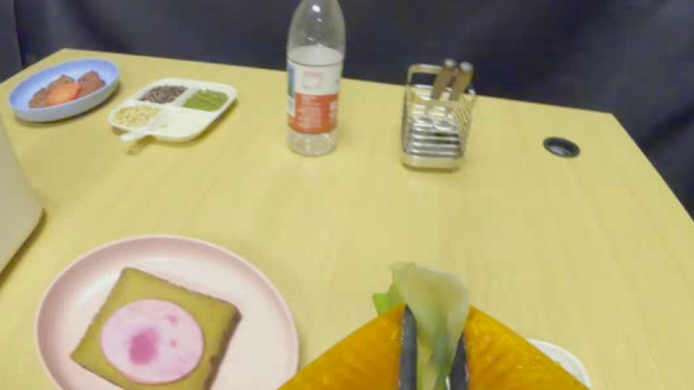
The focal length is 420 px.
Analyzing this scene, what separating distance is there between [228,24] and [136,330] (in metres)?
0.722

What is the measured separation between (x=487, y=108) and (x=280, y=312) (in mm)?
476

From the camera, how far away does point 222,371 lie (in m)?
0.260

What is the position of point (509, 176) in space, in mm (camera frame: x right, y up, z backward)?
(190, 22, -468)

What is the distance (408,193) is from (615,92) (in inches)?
24.58

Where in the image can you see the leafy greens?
[431,300]

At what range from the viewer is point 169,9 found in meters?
0.754

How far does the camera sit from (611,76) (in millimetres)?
716

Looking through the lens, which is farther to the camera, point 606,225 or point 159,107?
point 159,107

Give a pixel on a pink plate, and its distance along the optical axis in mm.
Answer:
(257, 355), 272 mm

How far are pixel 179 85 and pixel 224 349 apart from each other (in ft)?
1.615

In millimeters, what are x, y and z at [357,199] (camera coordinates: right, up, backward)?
(10, -6, -438)

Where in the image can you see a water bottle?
(315,65)

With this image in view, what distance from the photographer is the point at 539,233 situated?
1.284ft

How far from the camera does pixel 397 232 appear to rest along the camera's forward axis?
0.401 m

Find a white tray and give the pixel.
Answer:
[567,355]

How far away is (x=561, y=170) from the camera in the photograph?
47.4cm

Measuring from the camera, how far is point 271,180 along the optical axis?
45.9 centimetres

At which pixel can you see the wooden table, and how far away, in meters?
[543, 245], 0.379 meters

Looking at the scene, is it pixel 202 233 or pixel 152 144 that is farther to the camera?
pixel 152 144

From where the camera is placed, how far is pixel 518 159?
49.5 centimetres

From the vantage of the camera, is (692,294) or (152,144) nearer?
(692,294)
